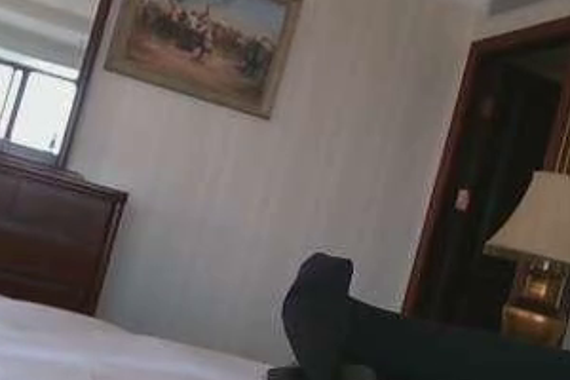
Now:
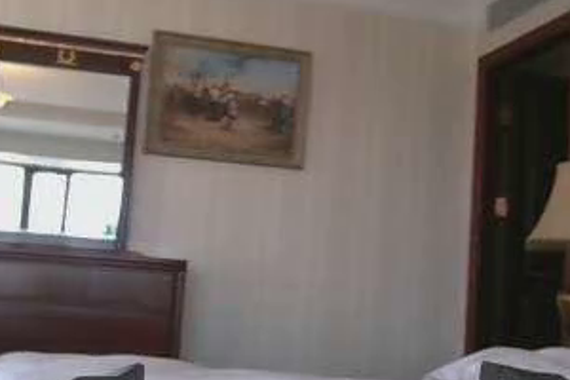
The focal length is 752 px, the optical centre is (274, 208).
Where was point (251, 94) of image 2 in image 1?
[231, 29]
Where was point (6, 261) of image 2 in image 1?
out of view
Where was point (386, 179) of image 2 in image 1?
[352, 147]
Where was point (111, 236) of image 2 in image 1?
[54, 150]
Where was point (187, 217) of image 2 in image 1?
[137, 146]
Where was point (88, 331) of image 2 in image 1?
[7, 248]
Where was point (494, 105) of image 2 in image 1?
[478, 94]
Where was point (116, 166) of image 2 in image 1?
[75, 73]
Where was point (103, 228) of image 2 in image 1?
[48, 140]
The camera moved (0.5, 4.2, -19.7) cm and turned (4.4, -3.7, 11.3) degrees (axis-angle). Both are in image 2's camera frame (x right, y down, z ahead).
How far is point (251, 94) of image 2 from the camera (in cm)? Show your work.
Match in image 1: (231, 29)
Lens distortion: small
Corrected for the turn = (231, 29) rotated by (-4.4, 3.7, -11.3) degrees = (252, 96)
Shift in y = 96 − 94 = 2 px, too small to triangulate
Depth by eye ≈ 372.9 cm
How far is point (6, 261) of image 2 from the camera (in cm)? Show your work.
Match in image 1: out of view, so can't triangulate
Depth by eye ≈ 292.3 cm
